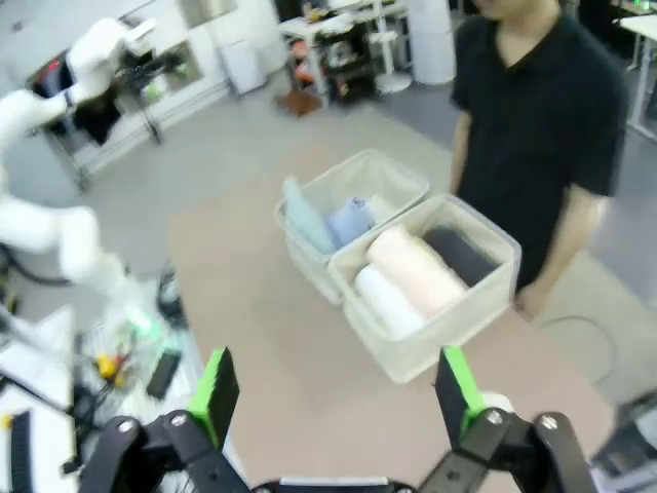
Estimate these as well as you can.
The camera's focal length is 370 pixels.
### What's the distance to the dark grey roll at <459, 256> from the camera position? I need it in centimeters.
roughly 68.8 centimeters

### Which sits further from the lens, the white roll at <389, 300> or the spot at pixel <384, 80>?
the spot at pixel <384, 80>

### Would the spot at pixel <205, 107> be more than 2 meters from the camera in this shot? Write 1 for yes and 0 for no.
1

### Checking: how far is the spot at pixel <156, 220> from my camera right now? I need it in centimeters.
roughly 268.5 centimeters

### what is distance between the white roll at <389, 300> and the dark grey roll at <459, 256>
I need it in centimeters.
roughly 16.6 centimeters

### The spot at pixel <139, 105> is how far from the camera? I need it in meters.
roughly 3.497 meters

